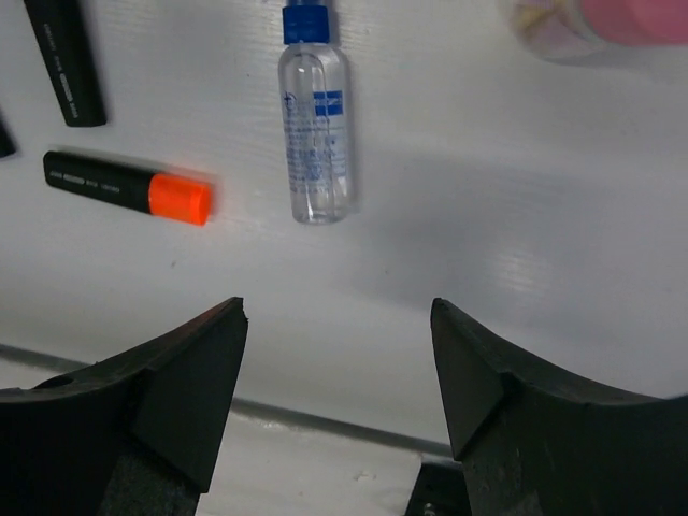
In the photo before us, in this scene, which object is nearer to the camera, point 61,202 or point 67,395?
point 67,395

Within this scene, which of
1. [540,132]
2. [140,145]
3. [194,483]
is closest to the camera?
[194,483]

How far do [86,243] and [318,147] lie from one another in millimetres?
184

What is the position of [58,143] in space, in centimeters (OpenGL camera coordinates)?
(-18.5, 7.0, -26.2)

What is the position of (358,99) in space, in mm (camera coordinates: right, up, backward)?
(3, 84, -229)

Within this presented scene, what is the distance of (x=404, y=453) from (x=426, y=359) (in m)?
0.090

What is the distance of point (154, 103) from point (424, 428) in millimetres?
288

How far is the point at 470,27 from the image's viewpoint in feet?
0.683

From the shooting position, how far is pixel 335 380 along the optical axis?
0.310 meters

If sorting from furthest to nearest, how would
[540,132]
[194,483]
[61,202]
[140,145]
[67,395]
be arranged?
[61,202] → [140,145] → [540,132] → [194,483] → [67,395]

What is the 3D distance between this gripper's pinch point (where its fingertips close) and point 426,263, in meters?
0.126

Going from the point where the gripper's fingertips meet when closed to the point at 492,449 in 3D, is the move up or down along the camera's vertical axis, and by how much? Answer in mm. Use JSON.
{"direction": "down", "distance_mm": 19}

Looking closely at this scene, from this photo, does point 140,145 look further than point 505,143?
Yes

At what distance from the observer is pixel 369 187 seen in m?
0.248

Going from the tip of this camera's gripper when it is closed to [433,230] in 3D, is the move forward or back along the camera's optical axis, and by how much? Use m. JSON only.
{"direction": "forward", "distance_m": 0.105}

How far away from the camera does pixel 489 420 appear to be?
84 millimetres

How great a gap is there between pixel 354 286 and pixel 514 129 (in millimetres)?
133

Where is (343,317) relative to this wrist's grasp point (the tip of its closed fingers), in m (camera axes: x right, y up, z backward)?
(-0.001, -0.023, -0.138)

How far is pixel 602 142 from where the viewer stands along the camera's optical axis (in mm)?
222

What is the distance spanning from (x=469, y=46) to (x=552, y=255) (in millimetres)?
127

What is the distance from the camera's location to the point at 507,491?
0.251 ft

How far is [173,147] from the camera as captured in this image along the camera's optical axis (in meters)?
0.254

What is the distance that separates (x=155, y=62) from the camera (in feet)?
0.770

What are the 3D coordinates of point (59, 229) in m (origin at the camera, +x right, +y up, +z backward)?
(-0.203, 0.018, -0.288)

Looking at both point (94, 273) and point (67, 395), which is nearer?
point (67, 395)

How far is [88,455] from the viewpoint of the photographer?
62 millimetres

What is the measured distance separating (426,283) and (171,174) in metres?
0.173
